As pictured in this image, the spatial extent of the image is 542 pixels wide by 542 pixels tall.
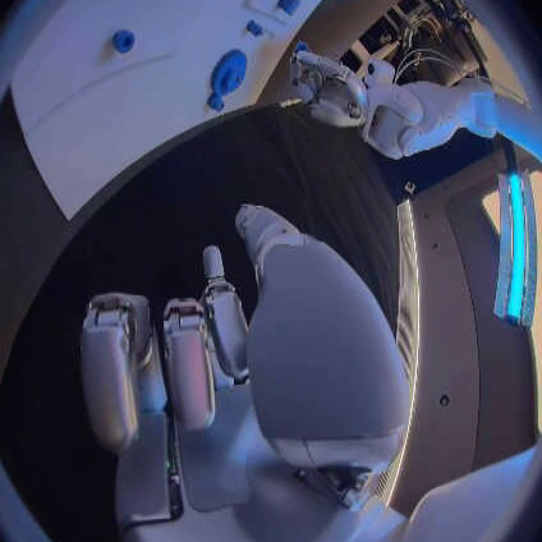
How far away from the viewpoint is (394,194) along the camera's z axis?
7.589ft

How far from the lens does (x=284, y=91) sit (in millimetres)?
386

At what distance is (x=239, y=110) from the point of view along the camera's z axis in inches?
11.80

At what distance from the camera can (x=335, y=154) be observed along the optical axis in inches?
51.89

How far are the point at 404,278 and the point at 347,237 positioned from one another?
1.13 meters

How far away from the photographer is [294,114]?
1.12m

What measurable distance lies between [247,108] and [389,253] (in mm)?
1742

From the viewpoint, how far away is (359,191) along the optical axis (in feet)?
4.63

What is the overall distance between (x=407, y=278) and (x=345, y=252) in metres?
1.18

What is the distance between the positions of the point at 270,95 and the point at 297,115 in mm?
1029

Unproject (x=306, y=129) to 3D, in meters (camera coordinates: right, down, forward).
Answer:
(0.276, -0.865, 1.147)

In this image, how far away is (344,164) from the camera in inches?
53.78

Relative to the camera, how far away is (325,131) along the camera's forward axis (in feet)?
4.40

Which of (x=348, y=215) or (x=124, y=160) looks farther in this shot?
(x=348, y=215)

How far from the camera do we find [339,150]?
4.569ft

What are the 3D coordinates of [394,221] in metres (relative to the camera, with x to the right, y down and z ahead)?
(1.608, -0.528, 1.899)

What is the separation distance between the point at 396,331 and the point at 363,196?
41.79 inches

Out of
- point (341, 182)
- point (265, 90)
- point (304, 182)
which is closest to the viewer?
point (265, 90)

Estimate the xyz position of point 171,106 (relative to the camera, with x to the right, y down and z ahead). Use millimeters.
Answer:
(-117, -164, 153)

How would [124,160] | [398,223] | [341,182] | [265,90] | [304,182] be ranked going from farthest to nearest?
[398,223] → [341,182] → [304,182] → [265,90] → [124,160]

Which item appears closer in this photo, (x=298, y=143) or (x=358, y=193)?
(x=298, y=143)

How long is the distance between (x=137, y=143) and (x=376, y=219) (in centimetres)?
183.3
